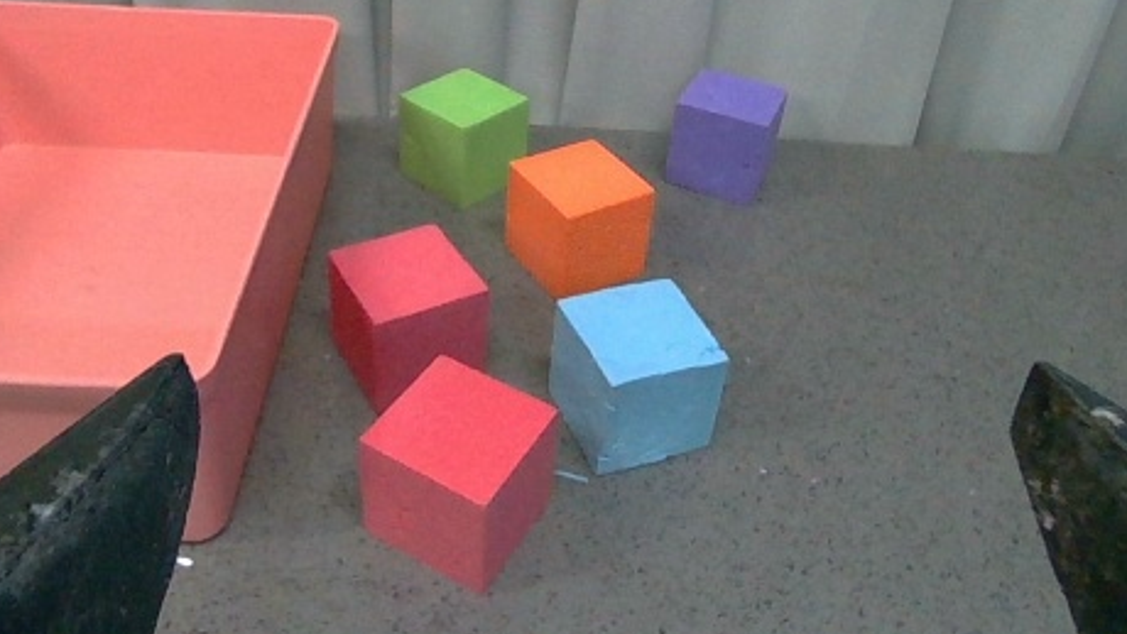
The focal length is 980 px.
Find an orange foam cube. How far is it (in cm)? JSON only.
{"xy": [576, 206], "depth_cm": 53.1}
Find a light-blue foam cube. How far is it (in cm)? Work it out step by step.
Pixel: (638, 383)
Opposite edges: (617, 288), (660, 459)
Apparent span = √((660 − 617)² + (459 − 288)²) = 176 px
Real span ≈ 8.2 cm
Depth = focal length × real span ÷ apparent span = 980 × 8.2 ÷ 176 = 45.7 cm
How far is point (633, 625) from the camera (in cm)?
38.9
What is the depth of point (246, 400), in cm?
42.5
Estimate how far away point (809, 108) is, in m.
0.717
